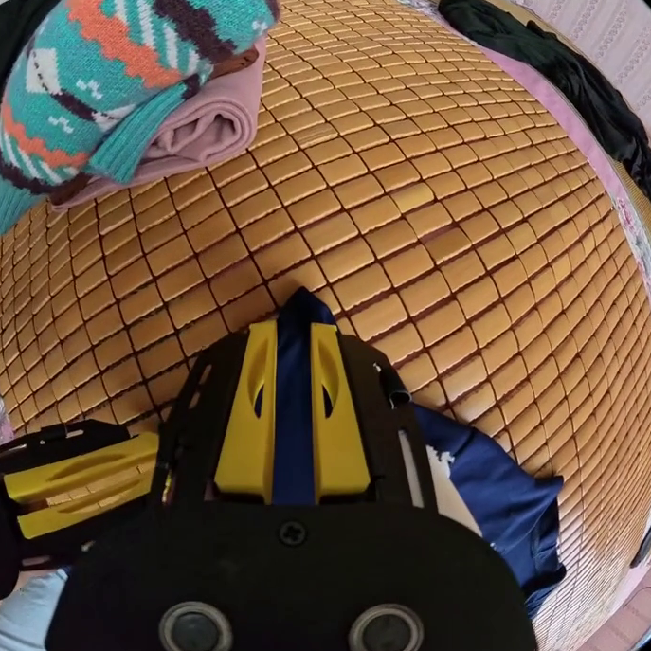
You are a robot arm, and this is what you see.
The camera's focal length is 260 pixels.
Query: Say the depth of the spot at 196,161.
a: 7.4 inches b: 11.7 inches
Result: a: 7.4 inches
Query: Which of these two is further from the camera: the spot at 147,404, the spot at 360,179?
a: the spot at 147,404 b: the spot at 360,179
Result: b: the spot at 360,179
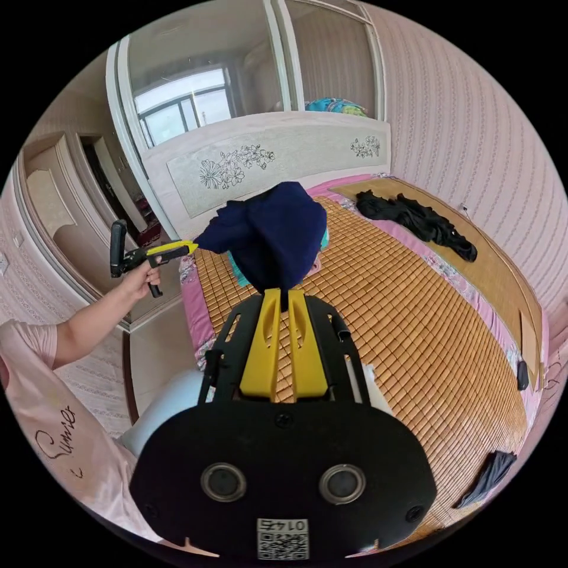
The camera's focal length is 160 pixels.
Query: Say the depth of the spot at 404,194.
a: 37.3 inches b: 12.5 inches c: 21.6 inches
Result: a: 37.3 inches
